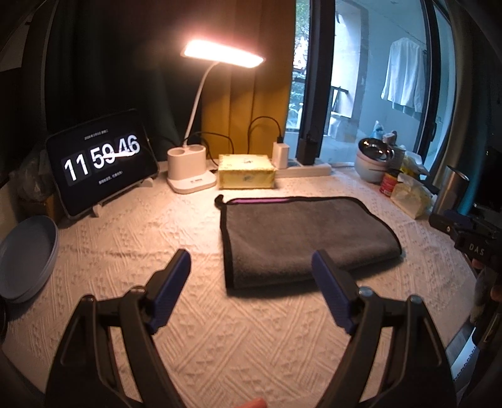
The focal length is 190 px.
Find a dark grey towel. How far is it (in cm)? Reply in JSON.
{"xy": [270, 238], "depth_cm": 28.0}
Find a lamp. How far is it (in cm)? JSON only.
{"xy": [189, 174], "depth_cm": 41.5}
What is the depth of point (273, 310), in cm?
19.3
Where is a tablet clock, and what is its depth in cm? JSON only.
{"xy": [98, 158], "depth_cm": 30.2}
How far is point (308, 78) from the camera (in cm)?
54.7
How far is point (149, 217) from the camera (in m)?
0.309
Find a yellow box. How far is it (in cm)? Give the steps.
Location: (237, 170)
Edges: (218, 171), (275, 171)
Size in pixels = 275 − 218 = 57 px
Physical size ≈ 11.9 cm
Distance from the camera = focal length × physical size / size in pixels = 190 × 11.9 / 57 = 39.7 cm
